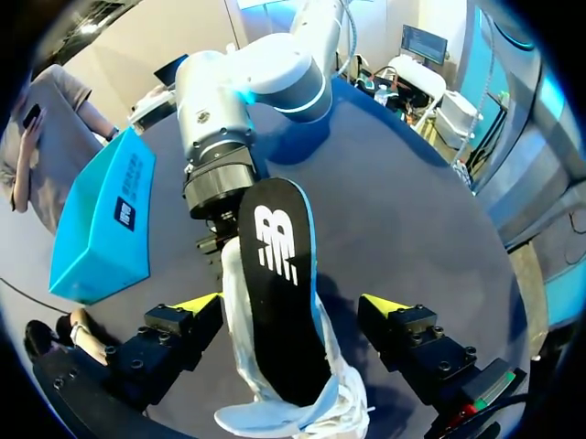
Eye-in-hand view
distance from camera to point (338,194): 0.302 meters.
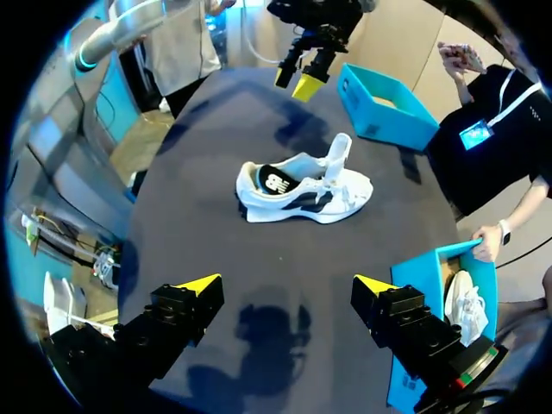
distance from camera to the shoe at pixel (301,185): 0.291 meters.
